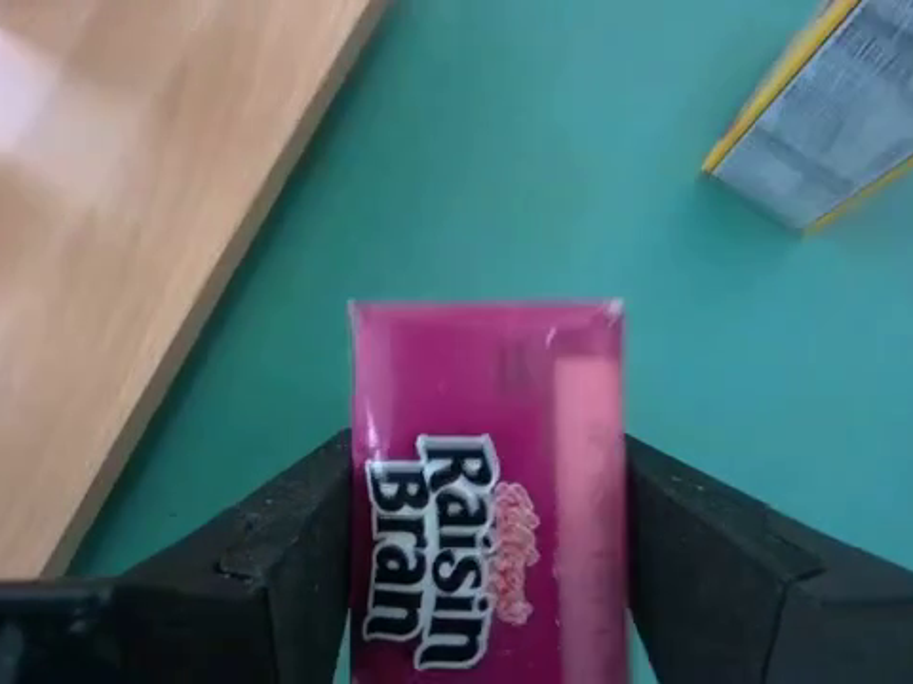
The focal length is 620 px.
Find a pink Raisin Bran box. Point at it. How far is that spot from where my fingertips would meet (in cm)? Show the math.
Where the fingertips would meet: pixel (482, 455), depth ≈ 11.0 cm
Pink Raisin Bran box: pixel (489, 561), depth ≈ 8.4 cm
Ahead = object depth - fingertip depth = 8.4 - 11.0 = -2.6 cm
Right of the fingertips ≈ -0.1 cm
Down from the fingertips ≈ 1.0 cm
Total distance = √(ahead² + right² + down²) = √((-2.6)² + (-0.1)² + 1.0²) = 2.8 cm
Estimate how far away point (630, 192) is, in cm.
22.1
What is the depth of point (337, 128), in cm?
23.5
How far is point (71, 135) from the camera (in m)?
0.193
